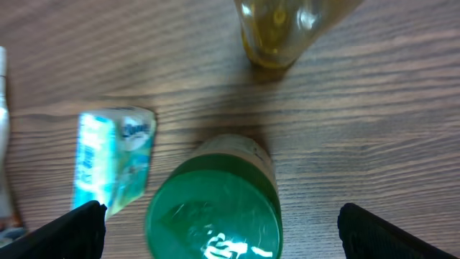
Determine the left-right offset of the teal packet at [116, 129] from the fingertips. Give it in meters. The horizontal offset in the image from the tool tip to the teal packet at [116, 129] is 0.068m to the left.
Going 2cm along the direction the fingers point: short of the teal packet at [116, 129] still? yep
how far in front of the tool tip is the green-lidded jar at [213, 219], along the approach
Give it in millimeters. To be level with the green-lidded jar at [213, 219], the gripper must still advance 7mm.
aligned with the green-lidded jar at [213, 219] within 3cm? yep
